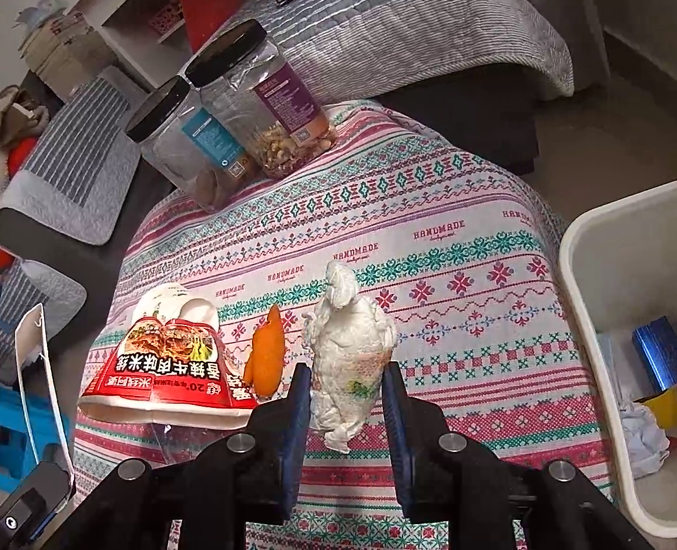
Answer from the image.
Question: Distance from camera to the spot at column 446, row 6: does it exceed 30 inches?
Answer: No

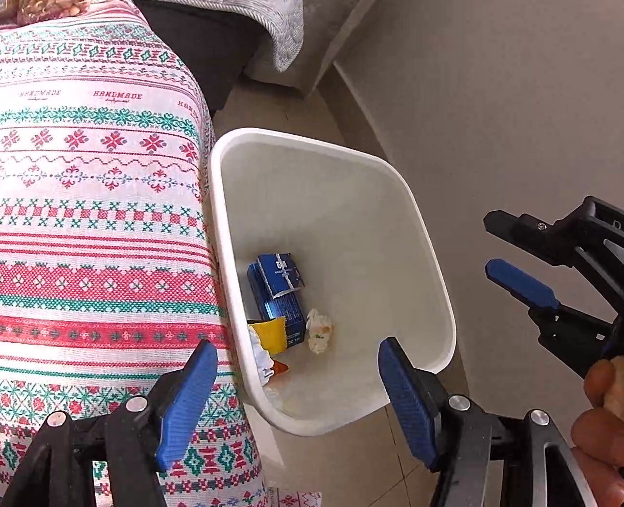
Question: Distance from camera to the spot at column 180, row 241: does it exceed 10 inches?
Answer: No

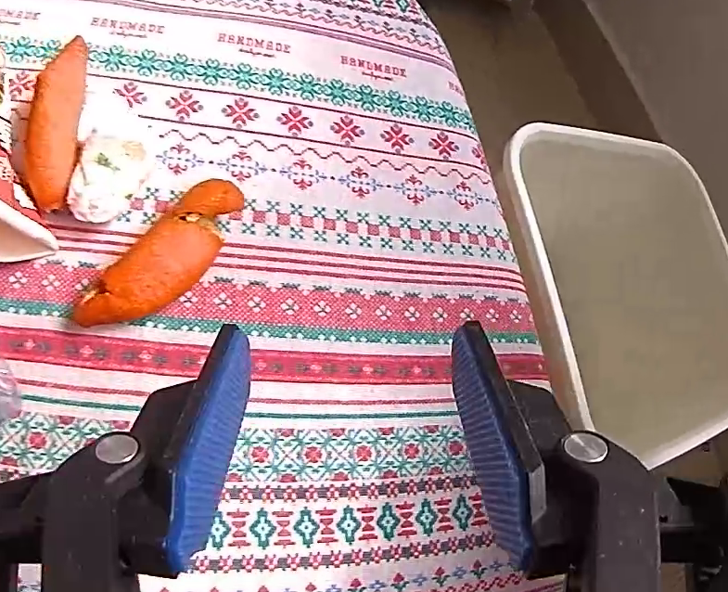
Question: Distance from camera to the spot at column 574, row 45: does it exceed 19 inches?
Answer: Yes

